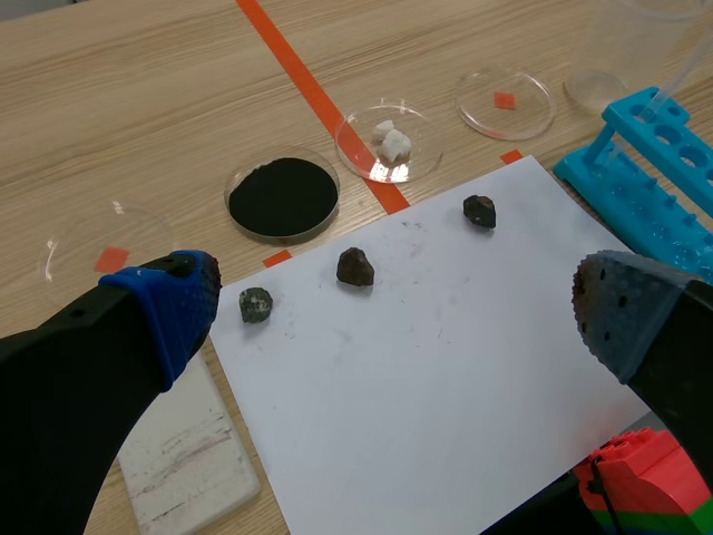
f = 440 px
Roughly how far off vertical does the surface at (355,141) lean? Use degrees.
90 deg.

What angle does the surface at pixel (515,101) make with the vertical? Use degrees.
90 deg.

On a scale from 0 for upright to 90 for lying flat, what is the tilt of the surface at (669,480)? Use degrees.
51 deg.

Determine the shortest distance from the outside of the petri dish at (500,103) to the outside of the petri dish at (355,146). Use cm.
3.2cm.

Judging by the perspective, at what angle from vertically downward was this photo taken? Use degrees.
30 deg.

